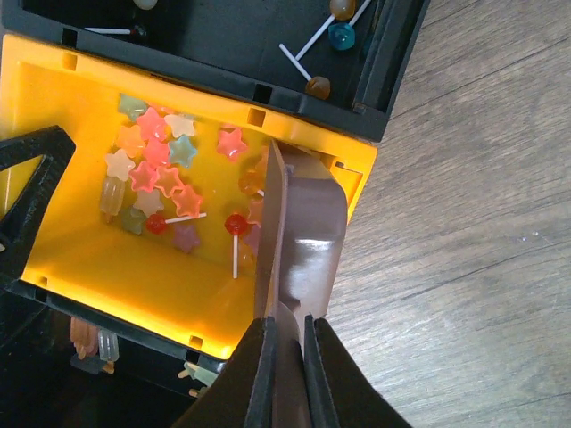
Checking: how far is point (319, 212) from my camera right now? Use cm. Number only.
10.8

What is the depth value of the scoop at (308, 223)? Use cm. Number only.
10.7

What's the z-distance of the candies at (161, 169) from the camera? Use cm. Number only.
23.3

